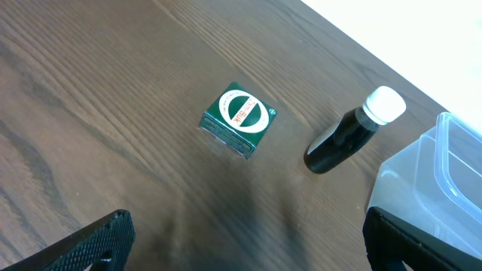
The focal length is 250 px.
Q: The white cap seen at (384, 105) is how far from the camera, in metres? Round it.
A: About 0.21 m
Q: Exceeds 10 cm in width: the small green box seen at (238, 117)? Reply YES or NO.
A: NO
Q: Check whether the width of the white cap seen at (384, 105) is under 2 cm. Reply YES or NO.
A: NO
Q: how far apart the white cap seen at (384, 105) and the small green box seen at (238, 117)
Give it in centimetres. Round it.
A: About 13 cm
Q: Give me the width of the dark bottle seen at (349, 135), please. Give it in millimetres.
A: About 34 mm
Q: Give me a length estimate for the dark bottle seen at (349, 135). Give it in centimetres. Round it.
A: About 12 cm
